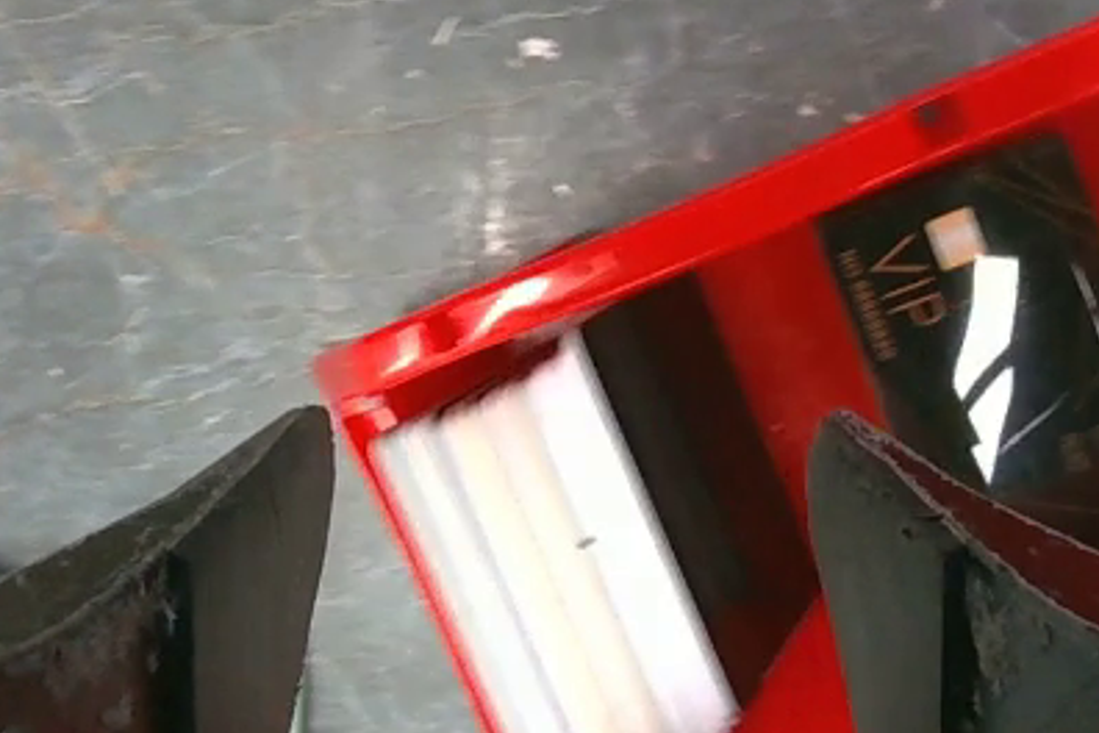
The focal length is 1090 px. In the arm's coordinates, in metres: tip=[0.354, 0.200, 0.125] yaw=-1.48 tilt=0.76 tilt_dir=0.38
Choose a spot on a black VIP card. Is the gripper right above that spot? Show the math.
Black VIP card: at (994, 320)
Spot straight below the gripper: (675, 319)
Error right in the image ≈ 0.066 m
Error up in the image ≈ 0.001 m
Image right, in the arm's axes = (cos(yaw), sin(yaw)) = (cos(-1.48), sin(-1.48)) = (0.091, -0.996)
Image up, in the arm's axes = (-sin(yaw), cos(yaw)) = (0.996, 0.091)
Move = error right · image right + error up · image up = 0.066 · (0.091, -0.996) + 0.001 · (0.996, 0.091) = (0.007, -0.066) m
Goal = tip + move = (0.354, 0.200) + (0.007, -0.066) = (0.361, 0.134) m
Length of the move = √(0.007² + (-0.066)²) = 0.066 m
Lined up (within 0.02 m)? 0.066 ≥ 0.02, so no
